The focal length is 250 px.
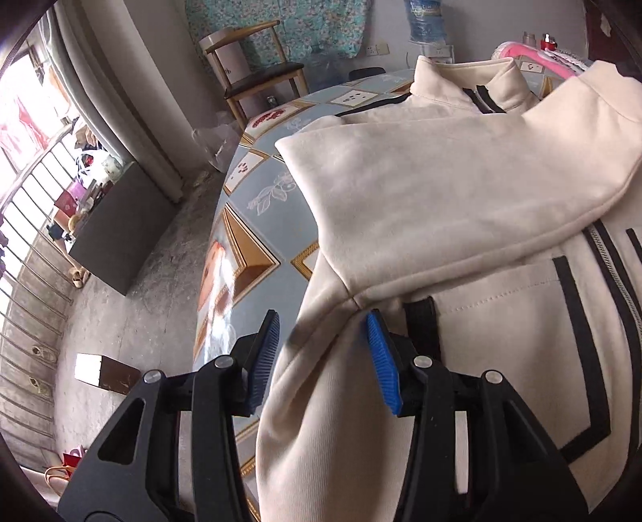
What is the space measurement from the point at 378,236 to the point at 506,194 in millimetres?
104

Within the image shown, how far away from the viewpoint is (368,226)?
14.3cm

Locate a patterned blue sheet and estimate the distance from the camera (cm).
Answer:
[257,225], 20.5 cm

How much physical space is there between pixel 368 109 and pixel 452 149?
14.8 centimetres

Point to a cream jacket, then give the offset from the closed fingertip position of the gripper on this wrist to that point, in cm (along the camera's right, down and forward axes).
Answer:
[462, 193], offset (9.2, -7.6, 1.1)

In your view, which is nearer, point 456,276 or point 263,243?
point 456,276

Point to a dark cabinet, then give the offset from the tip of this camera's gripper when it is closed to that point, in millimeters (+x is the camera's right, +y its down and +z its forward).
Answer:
[120,233], offset (-973, -144, 760)

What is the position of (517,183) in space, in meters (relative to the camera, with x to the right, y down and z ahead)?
(0.145, -0.054, 0.136)

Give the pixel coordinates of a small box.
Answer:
[104, 374]

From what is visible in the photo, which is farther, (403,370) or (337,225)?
(337,225)

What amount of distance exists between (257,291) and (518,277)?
163mm

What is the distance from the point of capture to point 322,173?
19.1 centimetres

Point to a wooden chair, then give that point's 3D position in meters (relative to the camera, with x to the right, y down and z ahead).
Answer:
[257, 72], at (-0.369, -1.028, 1.072)

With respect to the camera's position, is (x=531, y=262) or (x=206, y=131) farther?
(x=206, y=131)

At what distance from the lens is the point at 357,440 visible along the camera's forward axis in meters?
0.088

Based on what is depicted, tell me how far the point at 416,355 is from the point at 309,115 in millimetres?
346

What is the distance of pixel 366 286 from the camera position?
125 mm

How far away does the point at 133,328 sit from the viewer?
82.7cm

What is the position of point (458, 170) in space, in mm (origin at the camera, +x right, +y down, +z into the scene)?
(100, -63, 155)

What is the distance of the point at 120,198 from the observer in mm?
846

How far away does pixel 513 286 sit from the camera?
0.325 ft

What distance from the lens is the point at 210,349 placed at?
154 mm
